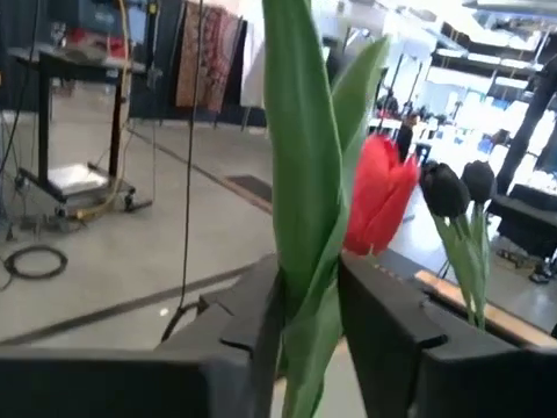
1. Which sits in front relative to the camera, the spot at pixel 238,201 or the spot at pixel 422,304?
The spot at pixel 422,304 is closer.
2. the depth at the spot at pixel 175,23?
I'd estimate 458 centimetres.
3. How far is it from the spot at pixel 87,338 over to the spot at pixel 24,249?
The distance is about 78 centimetres.
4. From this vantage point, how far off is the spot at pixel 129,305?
Estimated at 174 centimetres.
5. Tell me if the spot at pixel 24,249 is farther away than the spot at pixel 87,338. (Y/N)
Y
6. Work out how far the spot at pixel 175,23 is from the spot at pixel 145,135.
About 144 centimetres, straight-line.
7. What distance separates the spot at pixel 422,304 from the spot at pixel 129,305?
Best guess: 186 centimetres.
